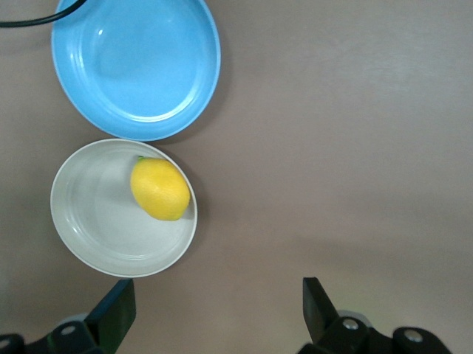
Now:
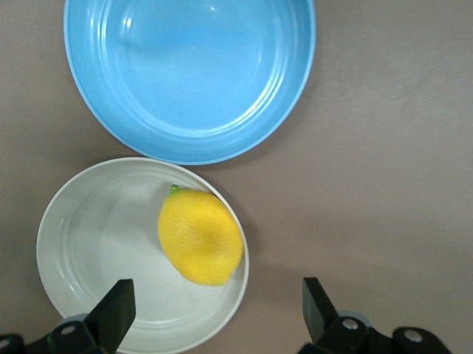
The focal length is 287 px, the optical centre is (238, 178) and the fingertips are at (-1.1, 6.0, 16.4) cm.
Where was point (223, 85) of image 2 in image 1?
[166, 85]
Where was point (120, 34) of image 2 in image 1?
[92, 58]
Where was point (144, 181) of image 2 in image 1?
[120, 156]
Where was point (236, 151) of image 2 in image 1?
[180, 127]
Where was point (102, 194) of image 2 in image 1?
[92, 167]
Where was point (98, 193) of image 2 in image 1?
[89, 166]
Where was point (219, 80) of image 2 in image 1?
[163, 82]
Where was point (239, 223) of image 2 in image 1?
[186, 177]
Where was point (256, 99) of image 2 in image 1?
[188, 93]
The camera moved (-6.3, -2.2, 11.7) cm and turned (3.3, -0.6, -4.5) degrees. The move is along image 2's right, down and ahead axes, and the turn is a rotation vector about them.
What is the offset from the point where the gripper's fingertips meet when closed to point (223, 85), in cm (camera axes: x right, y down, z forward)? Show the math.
In image 1: (166, 85)
Lens distortion: small
Without the rotation = (166, 85) rotated by (-3.3, 0.6, 4.5) degrees = (177, 98)
Shift in x = 177 − 223 = -46 px
Pixels from centre = 177 − 238 = -61 px
Depth = (focal length × move right − pixels from centre × move ahead) / shift = (287 × (-6.3) − (-61) × 11.7) / (-46) = (-1808.1 − (-713.7)) / (-46) = -1094.4 / (-46) = 23.8 cm
Right of the camera = (x − centre x) × depth / focal length = (223 − 238) × 23.8 / 287 = -1.2 cm
Down from the camera = (y − centre y) × depth / focal length = (85 − 178) × 23.8 / 287 = -7.7 cm
From the fingertips = (right, down, depth) − fingertips = (-1.2, -7.7, 23.8) − (-1.1, 6.0, 16.4) = (-0.1, -13.7, 7.4) cm
Would the fingertips close on that exact spot? no
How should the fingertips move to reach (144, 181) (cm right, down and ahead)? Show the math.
In image 1: (120, 156)
Lens distortion: small
Without the rotation = (120, 156) rotated by (-3.3, 0.6, 4.5) degrees = (125, 164)
Shift in x = 125 − 144 = -19 px
Pixels from centre = 125 − 238 = -113 px
Depth = (focal length × move right − pixels from centre × move ahead) / shift = (287 × (-6.3) − (-113) × 11.7) / (-19) = (-1808.1 − (-1322.1)) / (-19) = -486 / (-19) = 25.6 cm
Right of the camera = (x − centre x) × depth / focal length = (144 − 238) × 25.6 / 287 = -8.4 cm
Down from the camera = (y − centre y) × depth / focal length = (181 − 178) × 25.6 / 287 = 0.3 cm
From the fingertips = (right, down, depth) − fingertips = (-8.4, 0.3, 25.6) − (-1.1, 6.0, 16.4) = (-7.3, -5.7, 9.2) cm
Would the fingertips close on that exact spot? no
